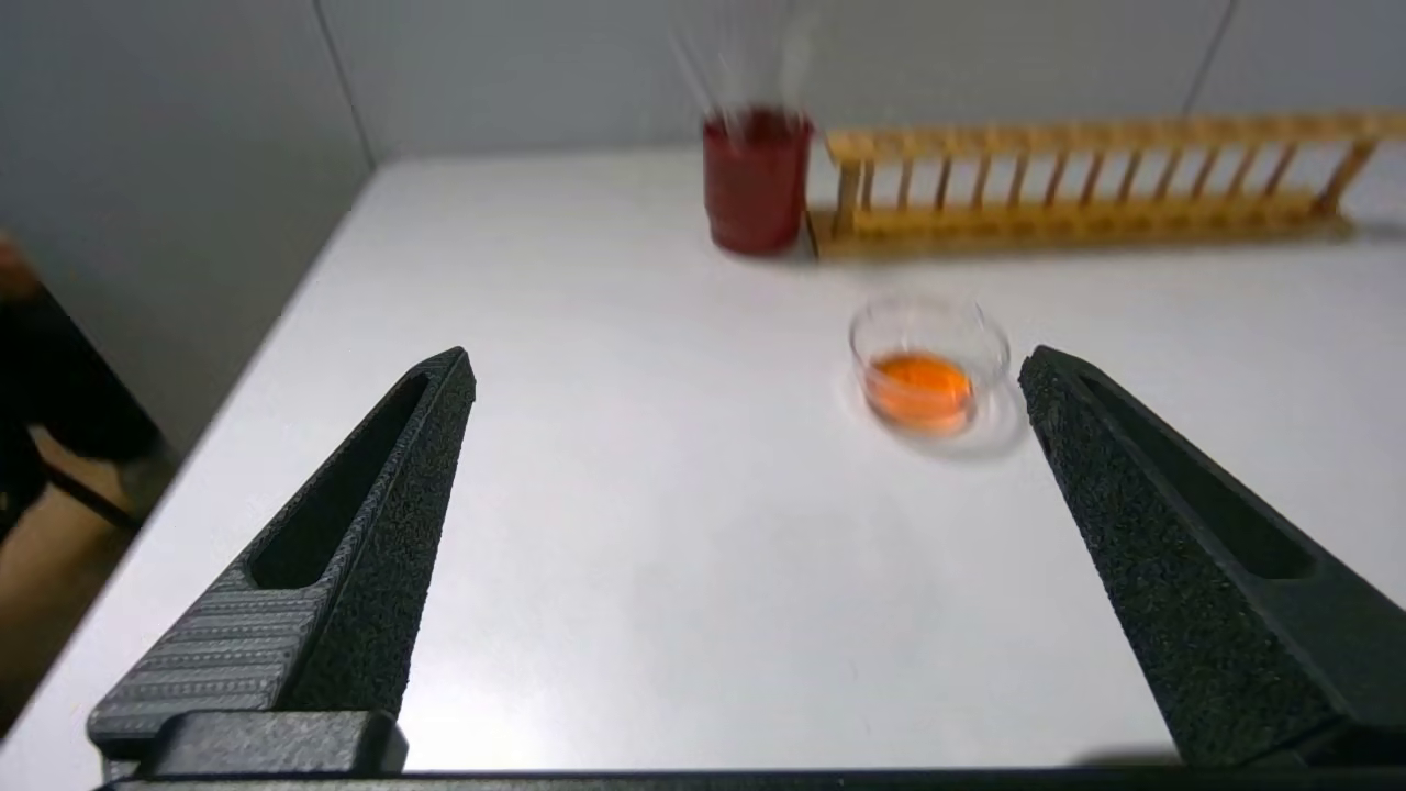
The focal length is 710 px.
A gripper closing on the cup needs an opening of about 7.2 centimetres.
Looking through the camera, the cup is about 49.5 centimetres away.
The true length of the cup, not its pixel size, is 11.2 centimetres.
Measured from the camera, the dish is 43.6 centimetres away.
